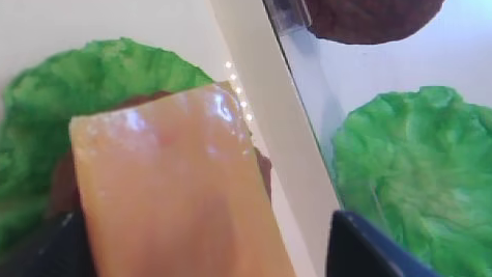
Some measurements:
> Compute the distance along the gripper's forward axis from the finger tips to the lettuce leaf @ 433,166.
Approximately 14.2cm.
> sideways offset the lettuce leaf @ 433,166 vs gripper
Right by 12.3cm.
